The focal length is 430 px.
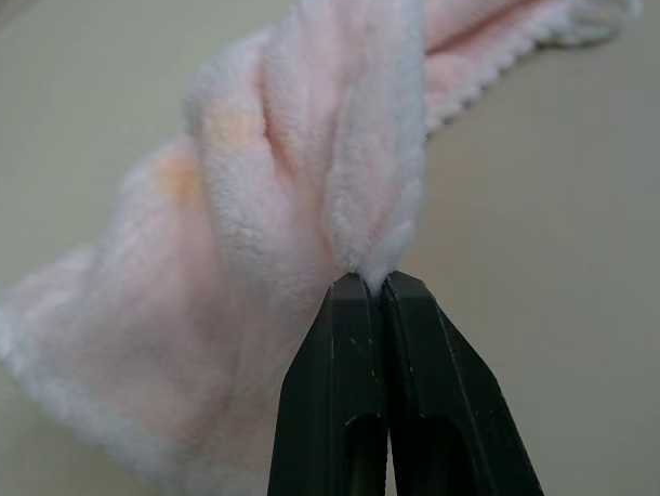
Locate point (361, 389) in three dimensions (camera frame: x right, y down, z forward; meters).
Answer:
(0.005, 0.020, 0.061)

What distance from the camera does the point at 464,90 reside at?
6.58 inches

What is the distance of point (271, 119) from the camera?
0.386 ft

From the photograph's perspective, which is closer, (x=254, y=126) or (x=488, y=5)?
(x=254, y=126)

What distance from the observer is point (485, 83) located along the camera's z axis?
6.59 inches

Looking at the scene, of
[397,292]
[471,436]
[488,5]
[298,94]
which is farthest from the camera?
[488,5]

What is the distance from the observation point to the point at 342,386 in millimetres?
62

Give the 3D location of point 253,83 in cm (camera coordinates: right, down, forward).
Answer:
(-2.2, -4.8, 12.3)

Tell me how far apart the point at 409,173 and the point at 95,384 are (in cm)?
10.6

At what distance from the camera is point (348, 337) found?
0.227 feet

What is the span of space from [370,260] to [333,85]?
5.4cm

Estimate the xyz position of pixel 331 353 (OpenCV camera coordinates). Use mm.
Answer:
(0, 17, 67)

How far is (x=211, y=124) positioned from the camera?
12.2 centimetres

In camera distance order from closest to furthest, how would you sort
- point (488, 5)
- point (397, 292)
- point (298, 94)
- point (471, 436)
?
1. point (471, 436)
2. point (397, 292)
3. point (298, 94)
4. point (488, 5)

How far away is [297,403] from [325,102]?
80mm

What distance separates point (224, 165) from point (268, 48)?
3.8 centimetres

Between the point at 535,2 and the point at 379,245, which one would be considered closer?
the point at 379,245

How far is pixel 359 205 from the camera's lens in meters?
0.092

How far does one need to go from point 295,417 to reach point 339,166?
0.058 metres

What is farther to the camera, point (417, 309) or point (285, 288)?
point (285, 288)

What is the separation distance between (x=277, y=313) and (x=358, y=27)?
8.1 cm

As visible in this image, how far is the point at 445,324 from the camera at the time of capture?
7.2 centimetres

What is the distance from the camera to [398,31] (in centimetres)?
11.1
